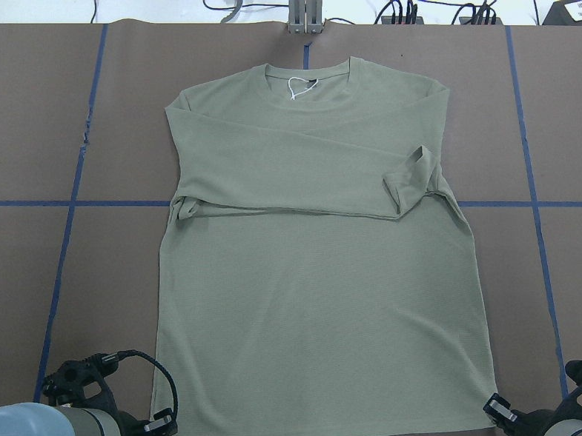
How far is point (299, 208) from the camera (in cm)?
88.5
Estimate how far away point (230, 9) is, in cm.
119.5
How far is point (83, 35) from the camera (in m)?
1.026
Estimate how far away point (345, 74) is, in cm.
99.4
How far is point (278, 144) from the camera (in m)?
0.932
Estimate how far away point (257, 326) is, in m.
0.818
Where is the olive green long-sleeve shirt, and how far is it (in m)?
(351, 305), 0.835 m
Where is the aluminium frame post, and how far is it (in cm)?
(305, 16), 98.9 cm
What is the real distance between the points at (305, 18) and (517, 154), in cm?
47.5
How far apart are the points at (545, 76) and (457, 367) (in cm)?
60.1
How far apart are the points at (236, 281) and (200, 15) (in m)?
0.710
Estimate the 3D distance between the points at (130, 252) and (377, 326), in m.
0.425
